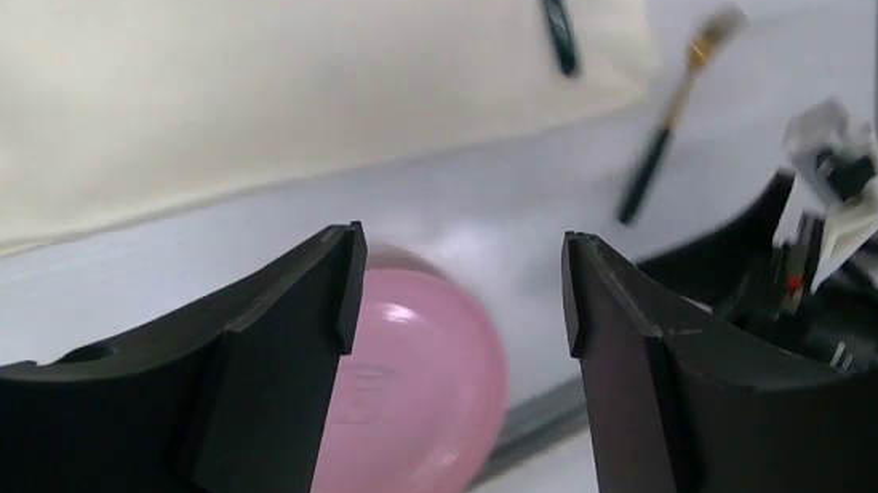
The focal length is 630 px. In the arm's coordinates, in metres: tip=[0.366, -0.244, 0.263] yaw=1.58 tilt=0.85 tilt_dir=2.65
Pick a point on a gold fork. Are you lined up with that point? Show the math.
Gold fork: at (664, 135)
Where the gripper would land if lowered straight down: (276, 141)
Offset right in the picture: about 0.295 m
Offset up in the picture: about -0.010 m
Picture right, in the arm's axes = (cos(yaw), sin(yaw)) = (cos(1.58), sin(1.58)) = (-0.009, 1.000)
Picture up, in the arm's axes = (-sin(yaw), cos(yaw)) = (-1.000, -0.009)
Move = offset right * picture right + offset up * picture up = 0.295 * (-0.009, 1.000) + (-0.010) * (-1.000, -0.009) = (0.007, 0.295) m
New position = tip + move = (0.366, -0.244) + (0.007, 0.295) = (0.373, 0.051) m
Distance to move = sqrt(0.007^2 + 0.295^2) = 0.295 m
Lined up (within 0.02 m)? 0.295 >= 0.02, so no
